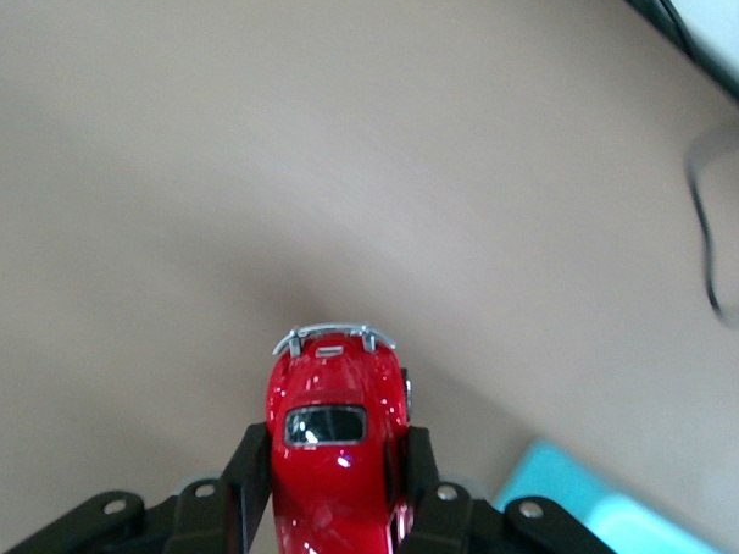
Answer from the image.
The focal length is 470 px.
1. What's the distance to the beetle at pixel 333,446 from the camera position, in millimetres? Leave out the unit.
126
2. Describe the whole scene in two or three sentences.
A black two-fingered gripper holds a shiny red toy car with a silver bumper above a plain, pale surface. A bright turquoise object is partly visible at the lower right. A dark cable curves along the right side, and part of a dark-edged object with a pale area shows in the top right corner.
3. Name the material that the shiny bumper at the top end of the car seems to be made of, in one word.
Metal
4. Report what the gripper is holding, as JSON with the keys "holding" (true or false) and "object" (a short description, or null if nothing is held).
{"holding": true, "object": "red toy car"}
